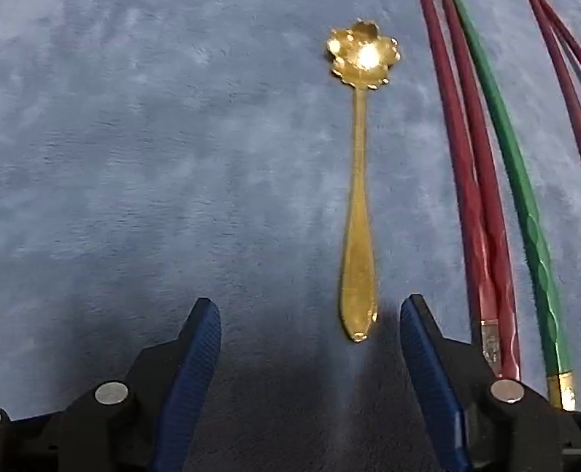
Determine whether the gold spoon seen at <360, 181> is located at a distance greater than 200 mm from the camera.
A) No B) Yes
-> A)
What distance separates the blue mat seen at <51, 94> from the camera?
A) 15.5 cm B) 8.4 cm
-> A)
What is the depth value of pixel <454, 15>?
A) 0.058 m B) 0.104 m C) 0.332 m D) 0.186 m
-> D)
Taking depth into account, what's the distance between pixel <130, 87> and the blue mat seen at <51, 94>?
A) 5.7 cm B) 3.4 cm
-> B)
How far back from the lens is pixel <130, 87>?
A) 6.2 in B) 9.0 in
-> A)
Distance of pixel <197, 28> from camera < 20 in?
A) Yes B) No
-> A)
